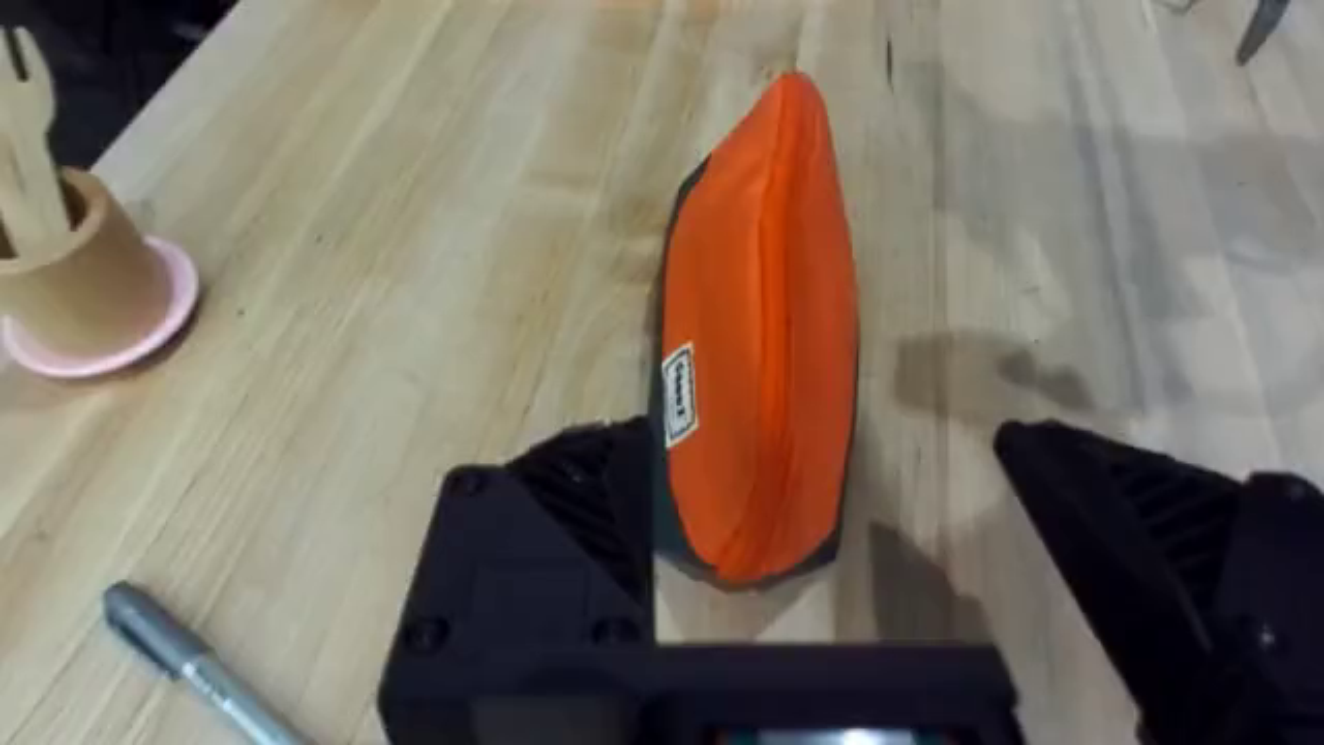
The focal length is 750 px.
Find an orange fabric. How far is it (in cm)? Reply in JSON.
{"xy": [760, 267], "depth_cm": 25.4}
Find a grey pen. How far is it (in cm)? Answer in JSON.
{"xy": [139, 619], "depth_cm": 26.6}
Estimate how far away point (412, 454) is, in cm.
31.6
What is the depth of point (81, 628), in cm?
27.4
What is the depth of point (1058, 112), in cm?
45.8
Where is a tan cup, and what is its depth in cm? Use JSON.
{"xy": [85, 290], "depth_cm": 30.3}
